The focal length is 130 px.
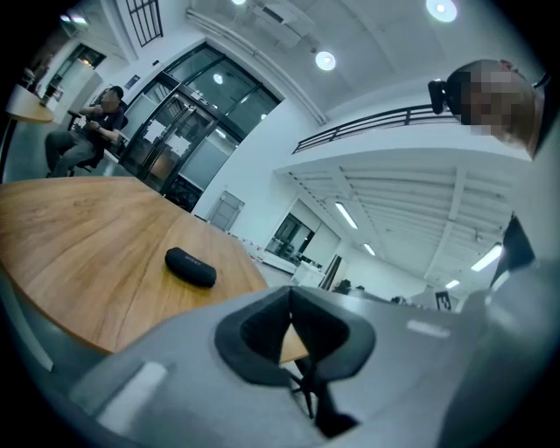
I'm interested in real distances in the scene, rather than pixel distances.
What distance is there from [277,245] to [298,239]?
0.850m

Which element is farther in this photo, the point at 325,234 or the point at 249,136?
the point at 325,234

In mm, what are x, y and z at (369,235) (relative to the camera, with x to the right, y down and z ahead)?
(2598, 418, 3643)

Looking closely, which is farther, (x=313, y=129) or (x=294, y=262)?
(x=294, y=262)

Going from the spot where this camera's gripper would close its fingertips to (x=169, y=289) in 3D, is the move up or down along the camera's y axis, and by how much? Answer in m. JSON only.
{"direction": "down", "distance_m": 0.108}

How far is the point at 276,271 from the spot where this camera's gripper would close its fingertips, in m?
4.409

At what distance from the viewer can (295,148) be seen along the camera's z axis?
141.82 inches

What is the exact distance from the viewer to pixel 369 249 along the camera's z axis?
4.306 m

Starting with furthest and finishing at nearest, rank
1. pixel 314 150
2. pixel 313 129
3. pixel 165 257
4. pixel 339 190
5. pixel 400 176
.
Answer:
pixel 313 129 → pixel 339 190 → pixel 314 150 → pixel 400 176 → pixel 165 257

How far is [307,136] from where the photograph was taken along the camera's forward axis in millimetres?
3678

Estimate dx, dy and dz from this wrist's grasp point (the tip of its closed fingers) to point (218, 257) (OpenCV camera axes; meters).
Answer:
(-0.318, 0.111, 0.451)

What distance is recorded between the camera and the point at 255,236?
12.005ft

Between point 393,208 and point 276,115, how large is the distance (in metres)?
3.785

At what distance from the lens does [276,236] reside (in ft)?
14.532

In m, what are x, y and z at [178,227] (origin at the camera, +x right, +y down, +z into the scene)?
(-0.518, 0.027, 0.535)

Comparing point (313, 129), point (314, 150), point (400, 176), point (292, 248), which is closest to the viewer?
point (400, 176)

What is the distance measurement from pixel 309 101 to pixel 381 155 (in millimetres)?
3438

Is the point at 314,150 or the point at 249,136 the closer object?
the point at 314,150

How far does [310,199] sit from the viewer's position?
4.255m

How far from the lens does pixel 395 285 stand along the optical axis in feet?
11.688

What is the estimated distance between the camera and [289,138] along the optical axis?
345.7 centimetres

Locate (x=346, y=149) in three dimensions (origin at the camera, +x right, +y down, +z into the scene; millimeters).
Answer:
(854, -1029, 1617)

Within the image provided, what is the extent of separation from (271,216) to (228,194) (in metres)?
1.330

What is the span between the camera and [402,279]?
350.4cm

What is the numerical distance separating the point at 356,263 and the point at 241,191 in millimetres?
5210

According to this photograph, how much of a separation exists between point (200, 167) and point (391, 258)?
257.95 inches

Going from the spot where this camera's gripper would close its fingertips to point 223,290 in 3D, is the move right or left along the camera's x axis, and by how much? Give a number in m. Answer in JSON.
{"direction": "left", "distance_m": 0.206}
